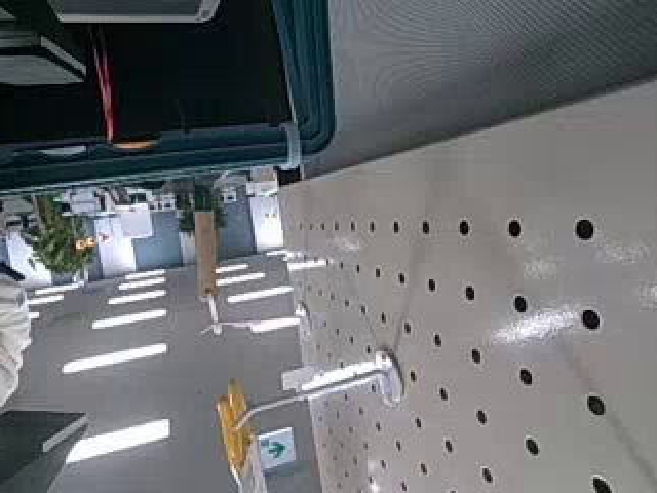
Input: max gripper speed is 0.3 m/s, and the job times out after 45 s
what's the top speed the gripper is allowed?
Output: the gripper can go up to 0.3 m/s.
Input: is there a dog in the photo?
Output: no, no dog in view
Input: Could you check if the spot at pixel (327, 465) is closer to the camera than 30 centimeters? Return a boolean.
Output: false
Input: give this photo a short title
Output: pegboard with hooks in an office
Input: Distance, the point located at (113, 165) to the spot at pixel (327, 465), in cm? Reply in plain English.
Output: The spot at pixel (327, 465) lies at a distance from the point located at (113, 165) of about 42.7 centimeters.
Input: am i right that the spot at pixel (284, 452) is further from camera than the spot at pixel (426, 44)
Return a boolean.
Output: true
Input: Tell me: the spot at pixel (253, 452) or the point located at (113, 165), which is nearer the camera? Reply in plain English.
Output: Checking the spot at pixel (253, 452) against the point located at (113, 165), the one with less depth is the point located at (113, 165).
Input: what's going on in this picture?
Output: a tilted view shows a white pegboard with hooks holding things, a dark green-edged container at the top, and a grey surface with bright light reflections.
